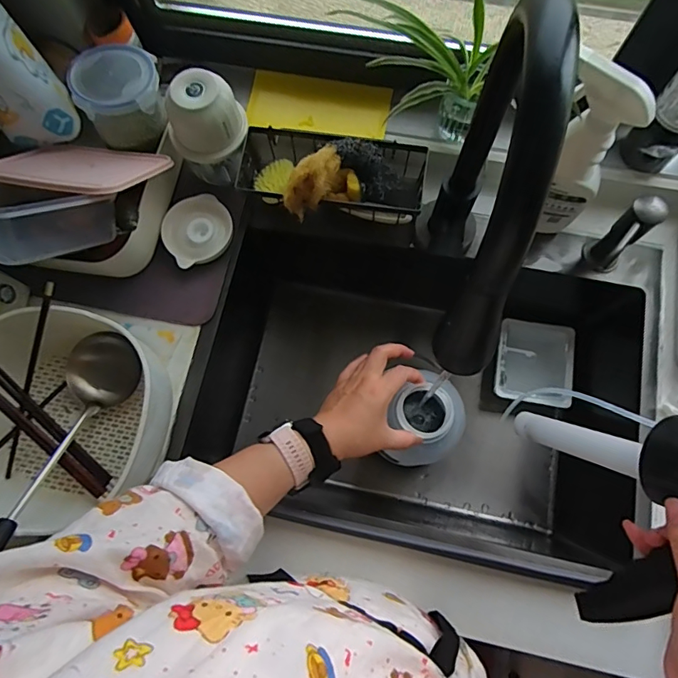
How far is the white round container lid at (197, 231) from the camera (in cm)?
62.5
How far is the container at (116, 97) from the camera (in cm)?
57.0
